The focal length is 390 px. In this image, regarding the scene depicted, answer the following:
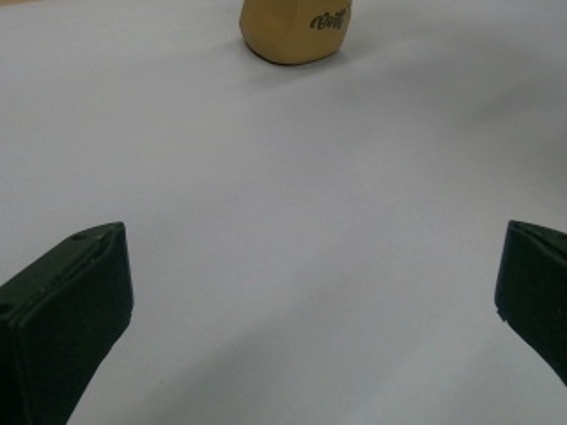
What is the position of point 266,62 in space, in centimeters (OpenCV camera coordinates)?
(-1.3, -11.3, 29.1)

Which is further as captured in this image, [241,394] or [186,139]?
[186,139]

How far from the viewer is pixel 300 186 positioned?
0.674 feet

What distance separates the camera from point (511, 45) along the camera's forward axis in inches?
14.78

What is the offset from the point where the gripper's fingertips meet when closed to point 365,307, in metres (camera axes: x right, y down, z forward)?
(0.028, 0.032, 0.048)

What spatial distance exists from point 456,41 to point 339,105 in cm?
18.4

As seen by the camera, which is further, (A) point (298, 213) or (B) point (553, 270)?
(A) point (298, 213)

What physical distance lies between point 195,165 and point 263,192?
40 millimetres

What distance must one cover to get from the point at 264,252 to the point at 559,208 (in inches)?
6.81

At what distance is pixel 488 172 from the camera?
0.23 m

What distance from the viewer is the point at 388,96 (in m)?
0.28

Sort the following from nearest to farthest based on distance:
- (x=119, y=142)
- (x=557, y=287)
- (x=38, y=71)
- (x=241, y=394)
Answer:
1. (x=557, y=287)
2. (x=241, y=394)
3. (x=119, y=142)
4. (x=38, y=71)

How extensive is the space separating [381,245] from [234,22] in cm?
25.1

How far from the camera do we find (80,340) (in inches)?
2.74

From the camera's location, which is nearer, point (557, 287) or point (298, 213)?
point (557, 287)

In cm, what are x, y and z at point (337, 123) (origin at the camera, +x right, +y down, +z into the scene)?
(3.5, -5.8, 24.9)

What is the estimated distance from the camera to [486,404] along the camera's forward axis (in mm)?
141

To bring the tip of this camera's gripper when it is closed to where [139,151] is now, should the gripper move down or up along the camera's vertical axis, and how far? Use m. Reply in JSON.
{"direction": "up", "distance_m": 0.041}

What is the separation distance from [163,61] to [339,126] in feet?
0.45

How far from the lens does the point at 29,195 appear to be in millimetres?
178

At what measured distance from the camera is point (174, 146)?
21.4 centimetres

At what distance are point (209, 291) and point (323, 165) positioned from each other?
0.10m

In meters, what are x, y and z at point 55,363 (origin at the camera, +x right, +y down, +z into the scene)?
(-0.038, 0.025, 0.063)

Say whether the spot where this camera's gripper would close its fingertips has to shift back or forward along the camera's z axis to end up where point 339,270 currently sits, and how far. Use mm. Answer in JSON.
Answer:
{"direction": "forward", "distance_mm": 59}

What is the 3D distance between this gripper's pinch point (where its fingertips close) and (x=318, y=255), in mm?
65

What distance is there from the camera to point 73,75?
24.8 centimetres

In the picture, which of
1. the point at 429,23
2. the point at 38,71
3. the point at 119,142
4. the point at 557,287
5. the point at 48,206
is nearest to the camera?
the point at 557,287
